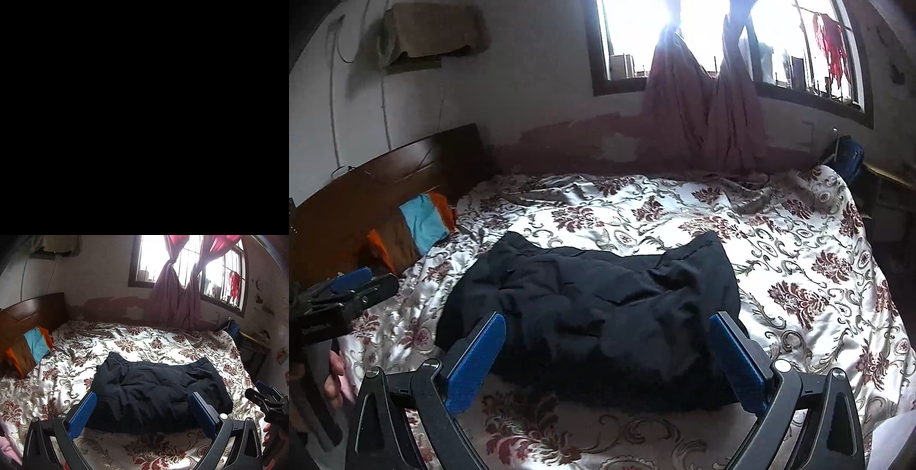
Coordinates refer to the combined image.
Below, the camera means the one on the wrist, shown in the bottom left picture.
[request] From where this photo was taken, how far away is the black garment at (x=159, y=392)? [centimeters] Answer in a sentence.
[reply] The camera is separated from the black garment at (x=159, y=392) by 31.9 cm.
[request] Is it the spot at pixel (x=161, y=271) or the spot at pixel (x=109, y=402) that's closer to the camera? Answer in a sentence.
[reply] Depth-wise, of the spot at pixel (x=161, y=271) and the spot at pixel (x=109, y=402), the nearer is the spot at pixel (x=109, y=402).
[request] Looking at this photo, what's the depth of the spot at pixel (x=187, y=271)? [centimeters] Answer in a sentence.
[reply] The distance from the camera to the spot at pixel (x=187, y=271) is 91.1 cm.
[request] How do the spot at pixel (x=97, y=394) and the spot at pixel (x=102, y=288) compare, which is closer to the camera? Answer in a sentence.
[reply] Of the spot at pixel (x=102, y=288) and the spot at pixel (x=97, y=394), the one nearer the lens is the spot at pixel (x=97, y=394).
[request] Does the gap between the lens and the spot at pixel (x=151, y=303) exceed 200 cm?
[reply] No.
[request] What's the z-distance of the spot at pixel (x=99, y=345) from the camera? [centimeters] Answer in a sentence.
[reply] From the lens, the spot at pixel (x=99, y=345) is about 66.7 cm away.
